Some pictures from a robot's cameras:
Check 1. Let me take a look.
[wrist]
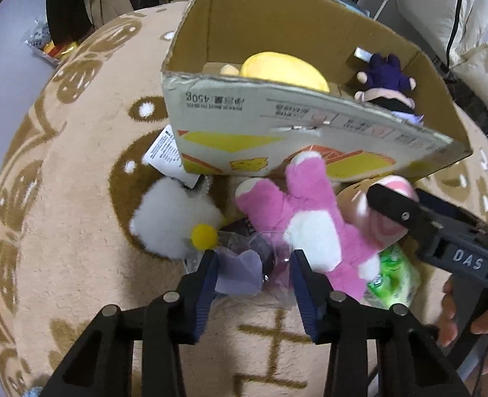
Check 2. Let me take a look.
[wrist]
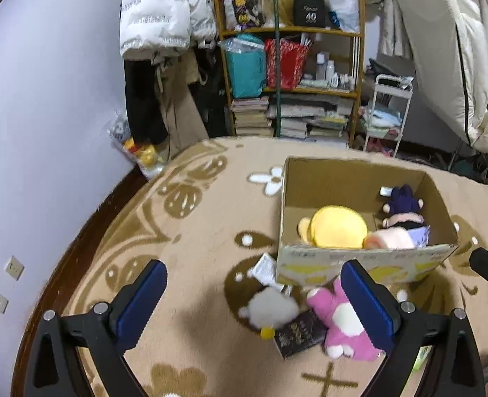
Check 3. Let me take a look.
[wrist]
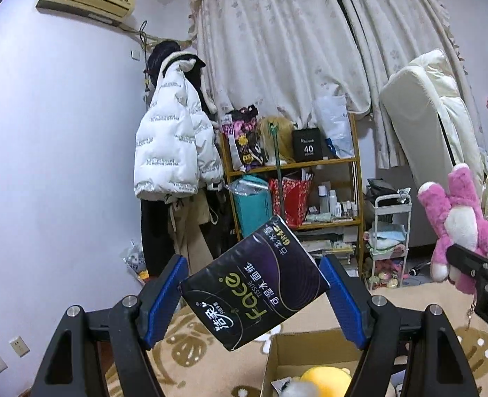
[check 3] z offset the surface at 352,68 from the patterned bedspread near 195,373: 637 mm
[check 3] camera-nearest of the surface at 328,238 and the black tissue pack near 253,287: The black tissue pack near 253,287
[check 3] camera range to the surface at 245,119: 1028 mm
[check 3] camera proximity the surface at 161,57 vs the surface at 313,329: The surface at 313,329
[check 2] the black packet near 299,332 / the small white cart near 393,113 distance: 1118 mm
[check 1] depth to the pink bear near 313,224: 124 mm
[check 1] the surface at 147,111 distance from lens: 187 mm
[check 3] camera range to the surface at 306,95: 1058 mm
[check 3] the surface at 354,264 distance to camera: 1057 mm
